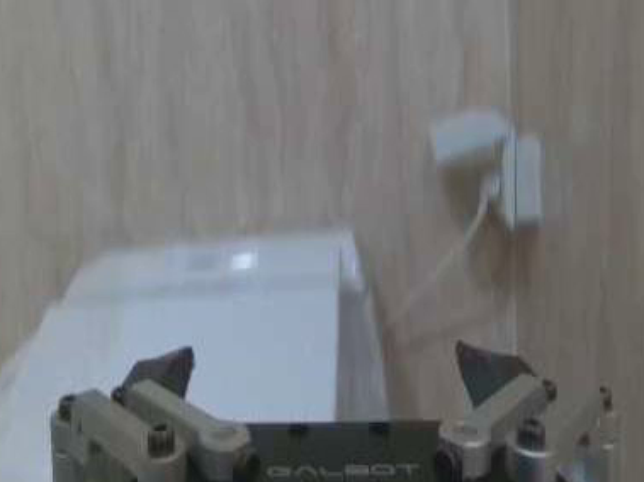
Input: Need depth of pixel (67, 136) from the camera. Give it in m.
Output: 0.876
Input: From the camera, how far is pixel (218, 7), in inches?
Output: 33.3
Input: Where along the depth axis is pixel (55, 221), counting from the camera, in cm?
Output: 89.1
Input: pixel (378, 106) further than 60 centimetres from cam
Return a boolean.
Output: true
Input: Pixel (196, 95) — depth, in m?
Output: 0.864
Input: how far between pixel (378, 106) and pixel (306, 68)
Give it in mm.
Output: 120
